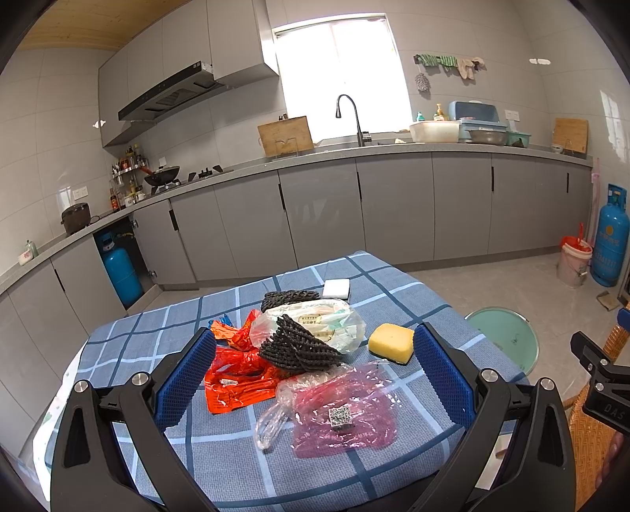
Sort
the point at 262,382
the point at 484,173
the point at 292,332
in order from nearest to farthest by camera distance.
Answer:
the point at 292,332 < the point at 262,382 < the point at 484,173

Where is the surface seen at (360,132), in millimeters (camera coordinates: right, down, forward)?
(332, -865, 1502)

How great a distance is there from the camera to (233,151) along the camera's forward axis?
180.6 centimetres

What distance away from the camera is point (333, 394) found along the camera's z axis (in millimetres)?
249

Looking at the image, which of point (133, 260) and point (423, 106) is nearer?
point (423, 106)

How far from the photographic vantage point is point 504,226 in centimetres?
120.3

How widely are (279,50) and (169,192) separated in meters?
1.399

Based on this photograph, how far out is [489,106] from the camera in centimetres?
115.4

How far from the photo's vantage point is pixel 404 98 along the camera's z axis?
4.774 ft

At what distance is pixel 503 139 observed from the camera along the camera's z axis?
103.2 centimetres

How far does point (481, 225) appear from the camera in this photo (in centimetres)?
123.5

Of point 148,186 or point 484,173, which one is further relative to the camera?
point 148,186

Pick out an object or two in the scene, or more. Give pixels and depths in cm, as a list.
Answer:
- white sponge block (337, 288): 50.7 cm
- counter (393, 150): 113.9 cm

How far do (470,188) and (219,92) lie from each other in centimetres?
198.7

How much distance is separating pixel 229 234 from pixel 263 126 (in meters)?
0.791

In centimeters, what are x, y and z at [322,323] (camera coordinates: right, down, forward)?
(1.5, 9.6, 35.3)

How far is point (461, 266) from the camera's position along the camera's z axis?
1379 mm

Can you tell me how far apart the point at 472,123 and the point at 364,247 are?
1.103 meters
